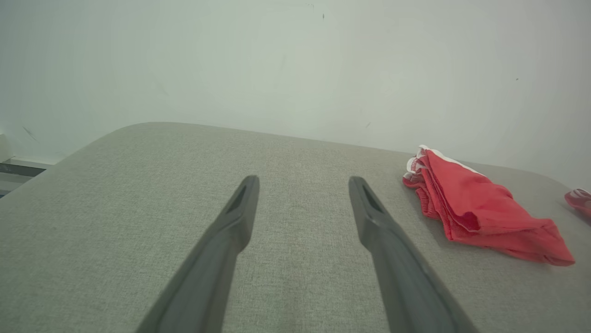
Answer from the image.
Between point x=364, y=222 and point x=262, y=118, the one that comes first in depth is point x=364, y=222.
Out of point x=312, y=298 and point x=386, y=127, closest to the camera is point x=312, y=298.
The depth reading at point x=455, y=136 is 68.3 centimeters.
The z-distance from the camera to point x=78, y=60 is 56.9 centimeters.
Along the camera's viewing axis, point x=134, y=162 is 31.9 centimeters out.
